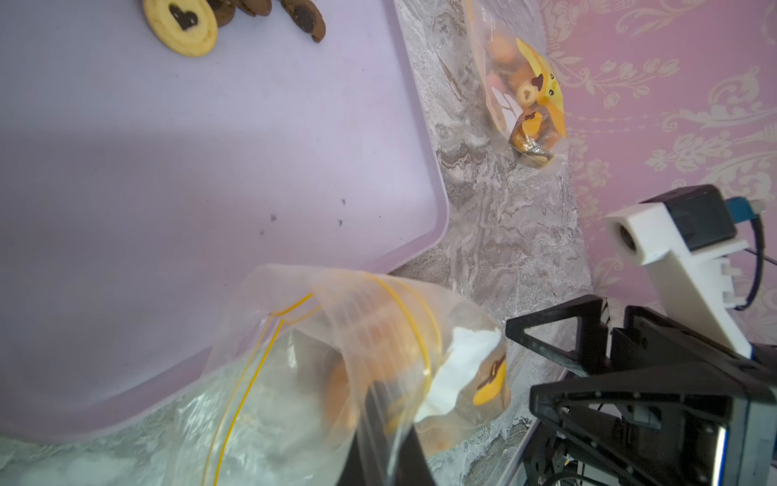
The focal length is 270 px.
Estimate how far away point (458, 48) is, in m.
0.311
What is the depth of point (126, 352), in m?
0.121
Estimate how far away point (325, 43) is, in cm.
19.8
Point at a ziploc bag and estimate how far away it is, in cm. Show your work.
Location: (524, 100)
Edge pixels: (503, 21), (542, 166)
Apparent size = √((542 - 503)² + (166 - 21)²) = 150 px
Actual size ≈ 19.5 cm
Depth = focal length · actual size / apparent size = 270 · 19.5 / 150 = 35.1 cm
